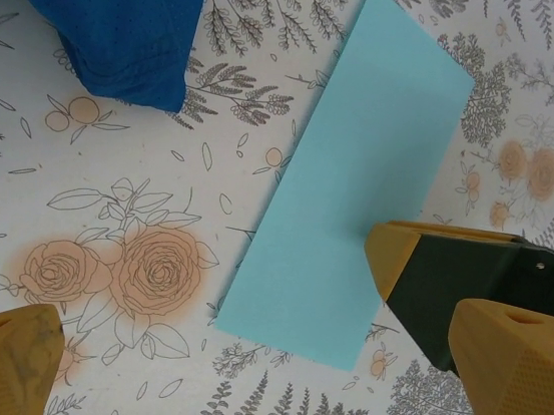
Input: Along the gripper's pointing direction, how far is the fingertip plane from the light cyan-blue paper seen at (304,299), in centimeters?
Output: 9.4 cm.
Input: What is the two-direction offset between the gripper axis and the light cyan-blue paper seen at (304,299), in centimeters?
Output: Right 2.8 cm; down 8.0 cm.
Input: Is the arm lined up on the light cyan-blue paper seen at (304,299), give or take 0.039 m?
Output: No.
